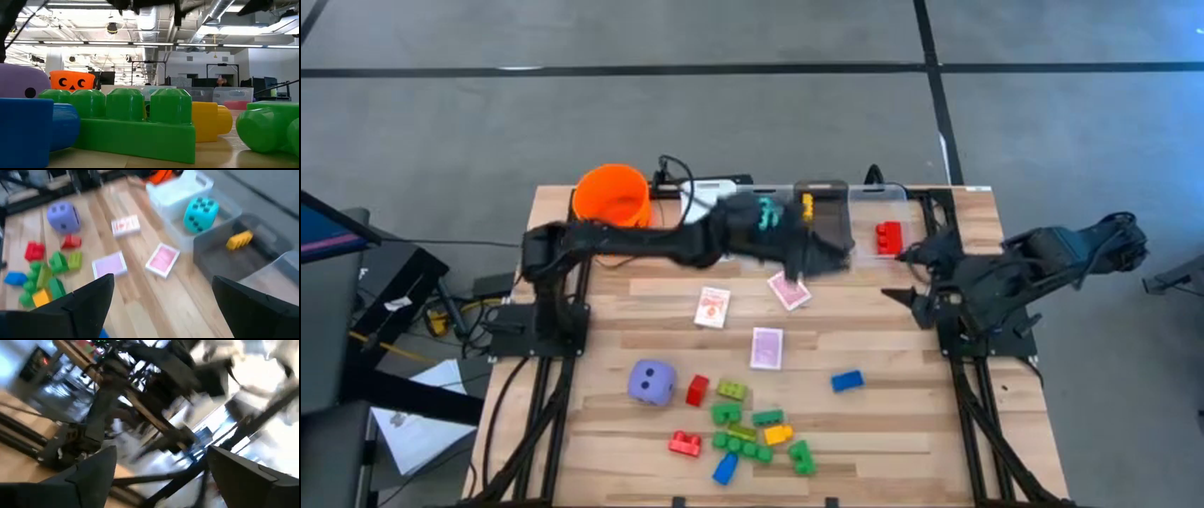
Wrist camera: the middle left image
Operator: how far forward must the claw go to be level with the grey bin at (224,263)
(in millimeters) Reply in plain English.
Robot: The forward distance from the fingertips along the gripper's axis to the grey bin at (224,263) is 290 millimeters.
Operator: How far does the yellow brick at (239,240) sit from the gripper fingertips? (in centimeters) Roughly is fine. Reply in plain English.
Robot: From the fingertips, the distance to the yellow brick at (239,240) comes to 39 centimeters.
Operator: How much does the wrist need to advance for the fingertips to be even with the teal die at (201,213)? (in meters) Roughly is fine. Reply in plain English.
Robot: Depth-wise, along the approach, the teal die at (201,213) lies in front of the fingers by 0.33 meters.
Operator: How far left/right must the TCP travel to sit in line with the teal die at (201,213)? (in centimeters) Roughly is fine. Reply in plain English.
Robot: With respect to the gripper tips, the lateral displacement of the teal die at (201,213) is 13 centimeters right.
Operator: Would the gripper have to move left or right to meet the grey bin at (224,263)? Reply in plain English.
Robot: The side of the gripper that the grey bin at (224,263) is on is the right.
